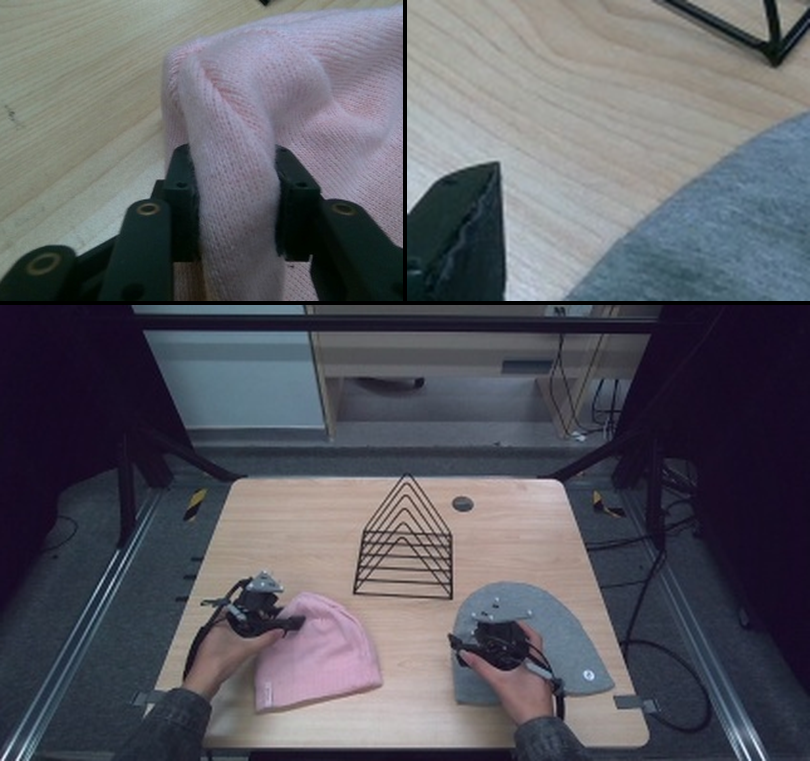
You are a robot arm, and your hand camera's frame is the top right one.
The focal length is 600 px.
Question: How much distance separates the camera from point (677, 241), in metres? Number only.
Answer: 0.142

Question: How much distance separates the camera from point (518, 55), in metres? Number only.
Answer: 0.189

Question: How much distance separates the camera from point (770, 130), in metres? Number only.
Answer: 0.165

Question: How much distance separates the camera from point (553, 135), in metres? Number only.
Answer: 0.173

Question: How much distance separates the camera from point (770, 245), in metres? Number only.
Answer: 0.143

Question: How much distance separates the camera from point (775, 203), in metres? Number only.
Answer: 0.147

